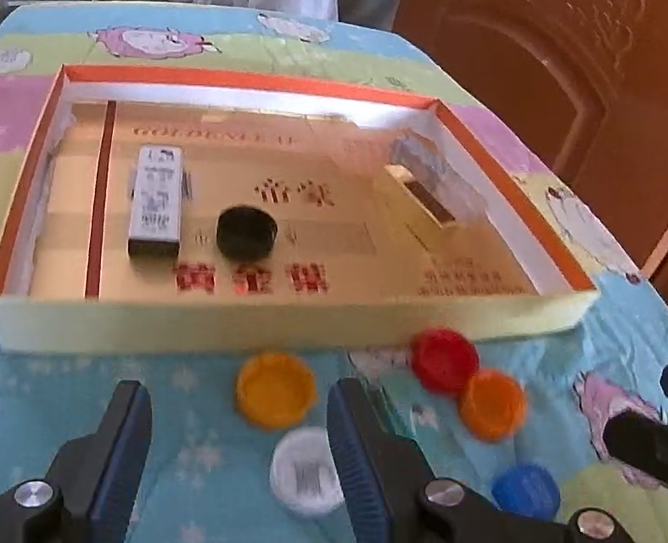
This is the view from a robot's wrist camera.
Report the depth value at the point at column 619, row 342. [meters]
0.293 m
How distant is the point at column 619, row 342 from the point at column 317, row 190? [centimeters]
21.4 cm
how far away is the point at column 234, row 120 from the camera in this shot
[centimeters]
35.5 cm
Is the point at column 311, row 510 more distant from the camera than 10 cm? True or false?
true
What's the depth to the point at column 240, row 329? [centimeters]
20.0 cm
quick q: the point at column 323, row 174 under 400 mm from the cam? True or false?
true
